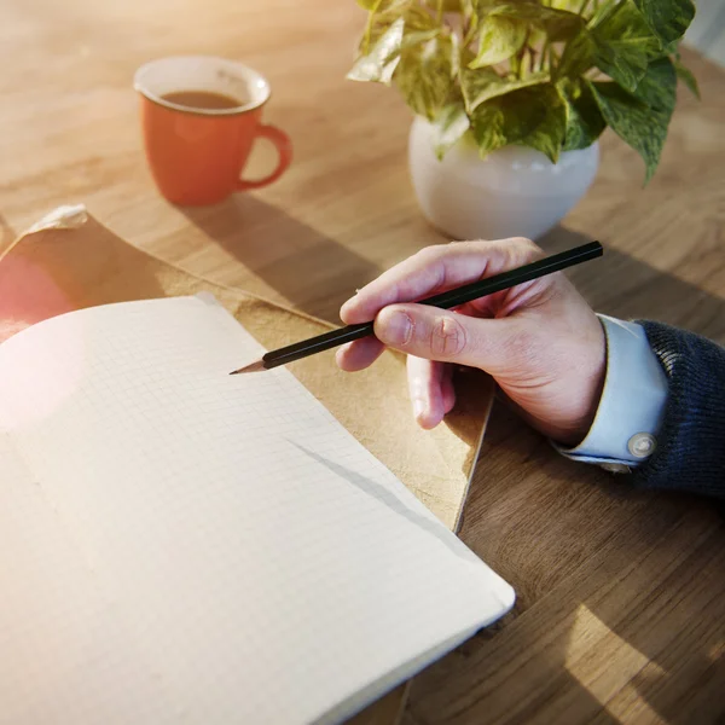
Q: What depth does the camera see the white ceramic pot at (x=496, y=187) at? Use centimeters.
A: 62.6 centimeters.
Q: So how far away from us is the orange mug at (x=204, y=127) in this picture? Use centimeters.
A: 61.8 centimeters.
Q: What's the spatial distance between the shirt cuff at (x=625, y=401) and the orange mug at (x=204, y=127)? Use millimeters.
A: 265 millimeters.
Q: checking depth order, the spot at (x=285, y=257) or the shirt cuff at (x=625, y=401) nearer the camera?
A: The shirt cuff at (x=625, y=401).
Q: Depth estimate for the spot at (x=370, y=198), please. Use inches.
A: 27.8 inches.
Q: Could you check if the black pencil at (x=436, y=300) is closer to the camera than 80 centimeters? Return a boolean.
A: True
